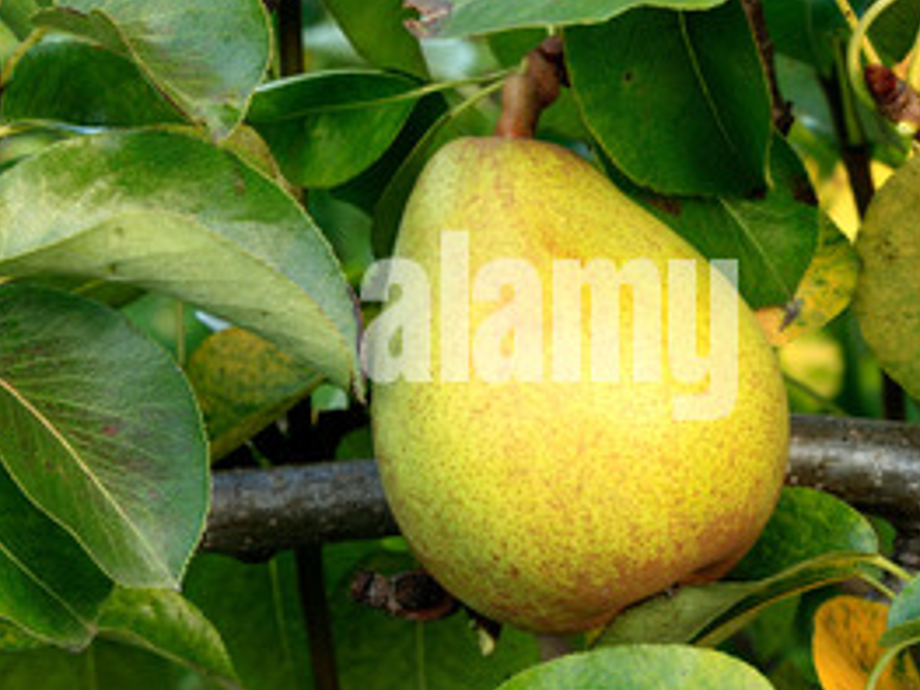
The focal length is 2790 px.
Looking at the pear located at <564, 394>, how wide is it? No need to be exact. Say it as you would aloud.
Answer: three inches
Identify whichever of the pear located at <564, 394> and the brown branch located at <816, 457> lies farther from the camera.
Answer: the brown branch
Figure out whether the green leaf located at <173, 236> or the pear stem is nearer the camera.
Answer: the green leaf
